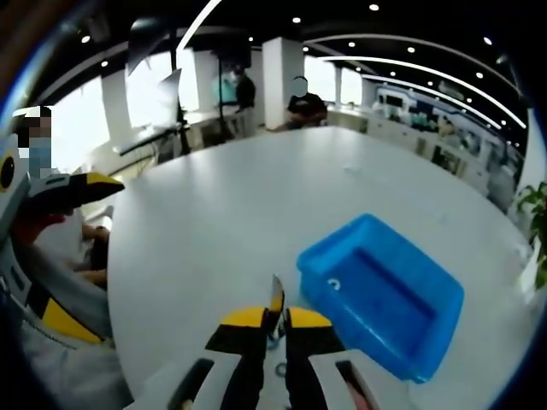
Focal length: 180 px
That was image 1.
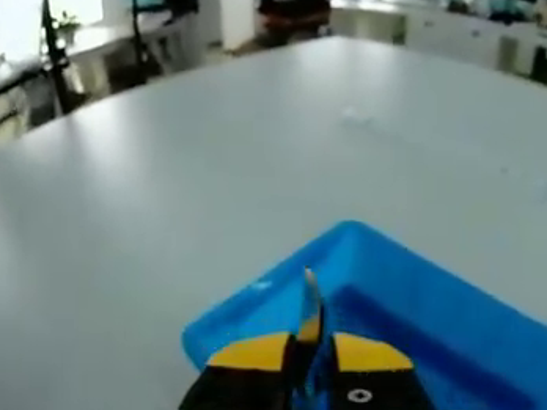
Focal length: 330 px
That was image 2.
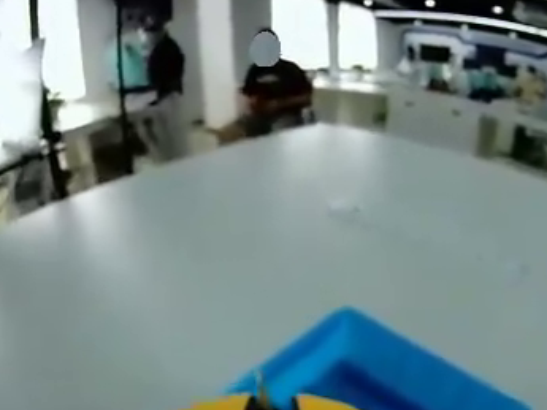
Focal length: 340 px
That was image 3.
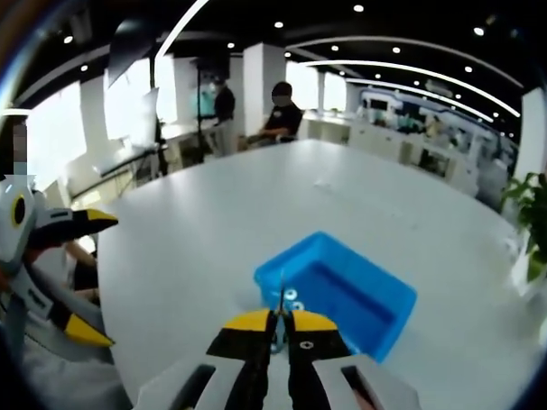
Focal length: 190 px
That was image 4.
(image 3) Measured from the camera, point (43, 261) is 0.4 metres away.
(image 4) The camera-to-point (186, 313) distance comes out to 0.2 metres.
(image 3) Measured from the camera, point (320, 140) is 0.9 metres away.
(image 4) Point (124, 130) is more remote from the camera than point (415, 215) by 1.7 metres.
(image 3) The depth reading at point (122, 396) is 0.2 metres.
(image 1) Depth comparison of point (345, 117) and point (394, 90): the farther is point (394, 90).
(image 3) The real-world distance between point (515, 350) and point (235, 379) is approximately 0.3 metres.
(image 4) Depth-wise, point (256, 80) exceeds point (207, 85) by 1.9 metres.
